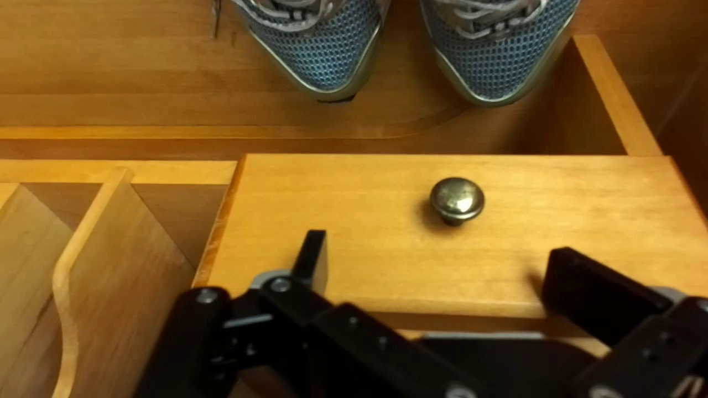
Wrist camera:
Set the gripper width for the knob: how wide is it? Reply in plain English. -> Side to side, the width of the knob is about 0.8 inches.
